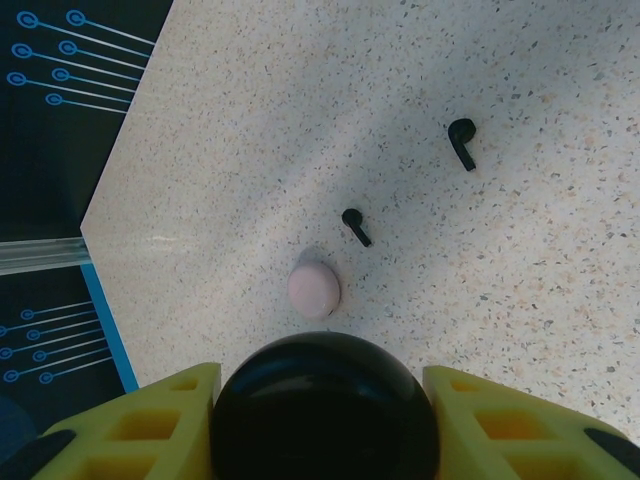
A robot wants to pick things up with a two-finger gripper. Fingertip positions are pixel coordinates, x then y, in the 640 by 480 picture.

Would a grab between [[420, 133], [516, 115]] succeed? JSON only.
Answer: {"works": true}

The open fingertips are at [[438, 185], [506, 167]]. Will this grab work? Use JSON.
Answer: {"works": false, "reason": "slips"}

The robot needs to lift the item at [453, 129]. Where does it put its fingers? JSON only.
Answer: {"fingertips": [[437, 145], [493, 141]]}

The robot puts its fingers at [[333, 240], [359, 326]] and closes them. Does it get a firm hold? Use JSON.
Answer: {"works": false, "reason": "slips"}

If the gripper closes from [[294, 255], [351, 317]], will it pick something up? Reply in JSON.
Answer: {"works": true}

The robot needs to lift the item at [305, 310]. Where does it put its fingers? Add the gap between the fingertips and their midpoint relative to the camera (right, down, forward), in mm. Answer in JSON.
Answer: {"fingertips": [[308, 249], [331, 331]], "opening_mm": 72, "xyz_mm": [-1, 39, 333]}

